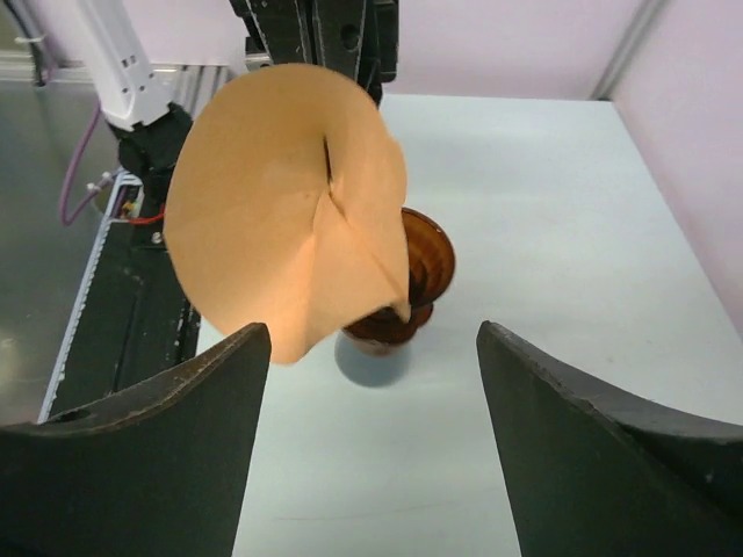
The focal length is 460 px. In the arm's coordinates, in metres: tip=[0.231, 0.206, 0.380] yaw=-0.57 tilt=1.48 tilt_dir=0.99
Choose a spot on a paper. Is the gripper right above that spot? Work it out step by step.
Paper: pixel (285, 232)
Going straight down, the gripper lands at: (334, 501)
Gap right in the picture: about -0.036 m
Gap up in the picture: about 0.056 m
Picture right, in the arm's axes = (cos(yaw), sin(yaw)) = (cos(-0.57), sin(-0.57)) = (0.842, -0.540)
Picture up, in the arm's axes = (-sin(yaw), cos(yaw)) = (0.540, 0.842)
Move = gap right * picture right + gap up * picture up = -0.036 * (0.842, -0.540) + 0.056 * (0.540, 0.842) = (0.000, 0.067) m
Goal = tip + move = (0.231, 0.206) + (0.000, 0.067) = (0.231, 0.273) m
Length of the move = sqrt(0.000^2 + 0.067^2) = 0.067 m
Lined up (within 0.02 m)? 0.067 >= 0.02, so no
